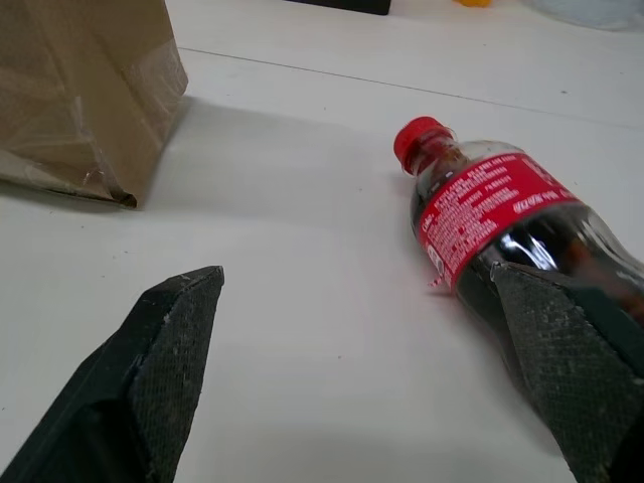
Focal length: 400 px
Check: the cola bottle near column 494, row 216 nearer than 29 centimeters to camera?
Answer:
yes
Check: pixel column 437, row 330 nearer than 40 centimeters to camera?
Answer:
yes
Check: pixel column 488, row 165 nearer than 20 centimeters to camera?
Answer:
yes
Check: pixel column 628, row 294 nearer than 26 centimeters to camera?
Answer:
yes
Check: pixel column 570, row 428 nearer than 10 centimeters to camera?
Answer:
yes
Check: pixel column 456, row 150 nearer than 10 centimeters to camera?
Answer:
no
